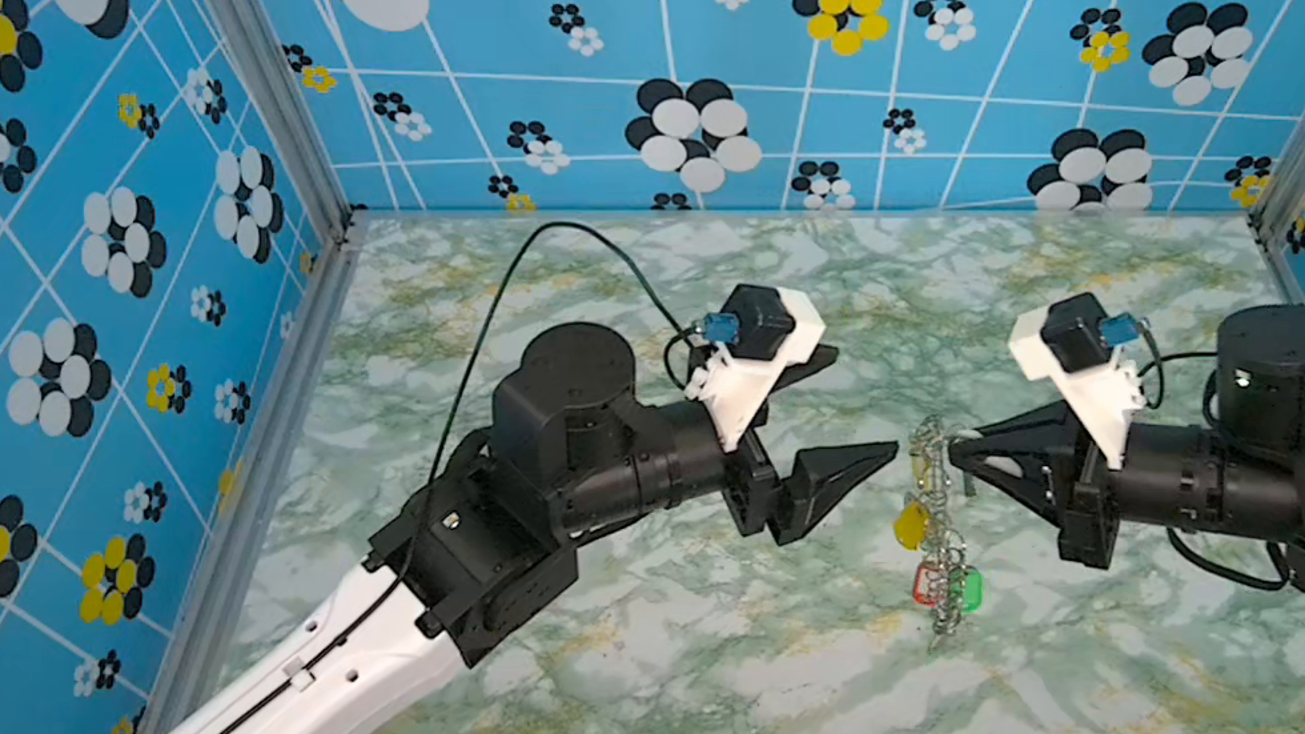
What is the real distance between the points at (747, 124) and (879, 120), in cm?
15.7
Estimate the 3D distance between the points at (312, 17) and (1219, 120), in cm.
102.8
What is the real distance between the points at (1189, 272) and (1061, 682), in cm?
53.9
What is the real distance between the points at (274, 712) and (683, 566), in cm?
52.6
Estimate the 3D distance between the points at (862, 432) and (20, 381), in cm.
73.5
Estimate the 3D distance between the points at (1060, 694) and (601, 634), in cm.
41.1
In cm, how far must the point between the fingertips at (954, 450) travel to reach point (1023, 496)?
5.0
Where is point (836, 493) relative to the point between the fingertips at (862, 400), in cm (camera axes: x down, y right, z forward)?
5.1, -1.9, -3.5
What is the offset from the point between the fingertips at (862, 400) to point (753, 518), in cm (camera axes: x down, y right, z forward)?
6.2, -6.9, -5.5
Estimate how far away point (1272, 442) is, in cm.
48.5
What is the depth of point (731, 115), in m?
1.150
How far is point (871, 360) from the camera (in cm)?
109.5
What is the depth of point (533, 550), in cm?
49.7
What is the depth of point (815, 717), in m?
0.848
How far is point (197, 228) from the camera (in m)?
0.983
